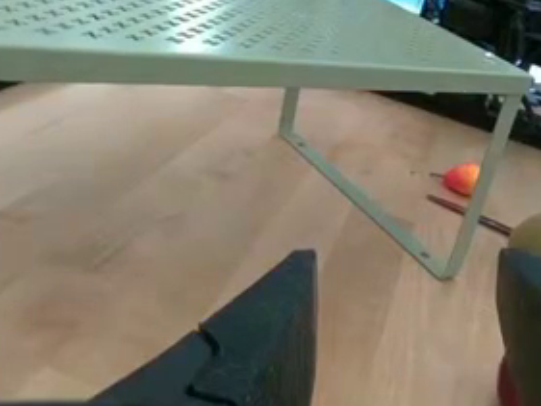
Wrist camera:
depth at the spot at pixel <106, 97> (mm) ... 552
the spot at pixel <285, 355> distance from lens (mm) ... 80
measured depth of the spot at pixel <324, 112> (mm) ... 636
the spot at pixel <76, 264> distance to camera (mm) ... 357
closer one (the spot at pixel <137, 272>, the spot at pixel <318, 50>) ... spot at pixel <318, 50>
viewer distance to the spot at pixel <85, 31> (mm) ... 233
